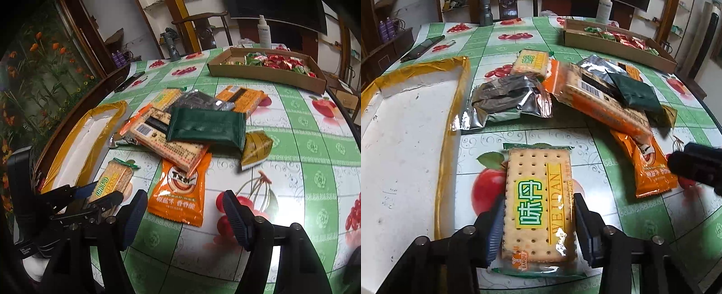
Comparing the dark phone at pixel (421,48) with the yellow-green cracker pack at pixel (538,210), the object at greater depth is the dark phone.
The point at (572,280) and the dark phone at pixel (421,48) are 0.590 metres apart.
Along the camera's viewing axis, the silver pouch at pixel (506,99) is 0.161 metres out.
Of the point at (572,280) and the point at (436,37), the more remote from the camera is the point at (436,37).
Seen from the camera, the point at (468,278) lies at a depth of 0.045 metres.
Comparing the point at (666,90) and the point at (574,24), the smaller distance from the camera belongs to the point at (666,90).
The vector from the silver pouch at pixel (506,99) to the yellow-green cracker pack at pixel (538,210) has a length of 0.109 metres.
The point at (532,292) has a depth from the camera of 0.085 metres.
